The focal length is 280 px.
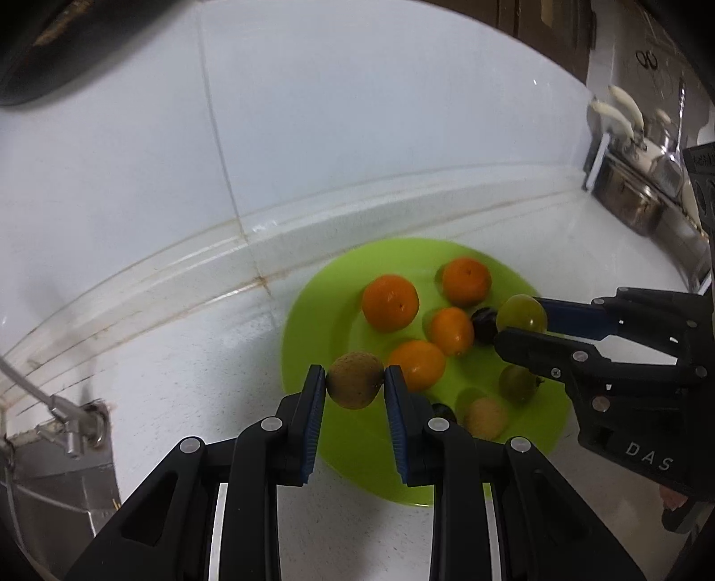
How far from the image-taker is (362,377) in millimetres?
111

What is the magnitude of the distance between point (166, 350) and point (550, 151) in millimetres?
597

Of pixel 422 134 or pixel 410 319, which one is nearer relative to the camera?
pixel 410 319

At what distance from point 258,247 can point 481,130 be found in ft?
0.905

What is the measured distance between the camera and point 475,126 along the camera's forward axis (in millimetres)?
240

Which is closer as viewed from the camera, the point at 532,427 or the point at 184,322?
the point at 532,427

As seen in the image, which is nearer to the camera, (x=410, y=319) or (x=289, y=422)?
(x=289, y=422)

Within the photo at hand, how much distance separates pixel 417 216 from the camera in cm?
28.3

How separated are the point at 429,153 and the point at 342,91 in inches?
4.65

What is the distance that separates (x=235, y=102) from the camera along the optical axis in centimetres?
13.7

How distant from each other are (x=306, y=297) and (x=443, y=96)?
22.9 cm

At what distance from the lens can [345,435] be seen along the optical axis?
0.144 m

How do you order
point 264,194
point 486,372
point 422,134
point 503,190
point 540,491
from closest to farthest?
point 540,491 < point 486,372 < point 264,194 < point 422,134 < point 503,190

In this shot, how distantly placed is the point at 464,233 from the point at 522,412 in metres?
0.209

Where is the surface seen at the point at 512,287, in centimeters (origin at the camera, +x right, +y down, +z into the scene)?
(14.0, -1.4, 21.5)

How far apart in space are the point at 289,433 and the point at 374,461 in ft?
0.270

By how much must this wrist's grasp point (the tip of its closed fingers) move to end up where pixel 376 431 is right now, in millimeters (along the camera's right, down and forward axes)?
(13, 41, 19)

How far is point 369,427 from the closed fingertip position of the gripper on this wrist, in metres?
0.045

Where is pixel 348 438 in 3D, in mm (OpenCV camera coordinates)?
(-4, 77, 143)

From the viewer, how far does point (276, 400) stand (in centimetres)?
17.4

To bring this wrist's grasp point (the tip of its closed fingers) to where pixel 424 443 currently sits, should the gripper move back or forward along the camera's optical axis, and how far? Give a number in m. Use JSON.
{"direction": "back", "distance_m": 0.059}

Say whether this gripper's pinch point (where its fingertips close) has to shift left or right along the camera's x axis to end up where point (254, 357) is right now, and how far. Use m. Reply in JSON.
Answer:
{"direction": "left", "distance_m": 0.075}

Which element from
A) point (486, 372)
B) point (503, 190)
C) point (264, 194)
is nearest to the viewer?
point (486, 372)

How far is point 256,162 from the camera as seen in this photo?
17.9 centimetres

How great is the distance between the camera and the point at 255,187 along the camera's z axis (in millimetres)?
194

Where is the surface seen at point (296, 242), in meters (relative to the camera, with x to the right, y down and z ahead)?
(-0.051, -0.054, 0.236)

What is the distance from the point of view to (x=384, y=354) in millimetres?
189
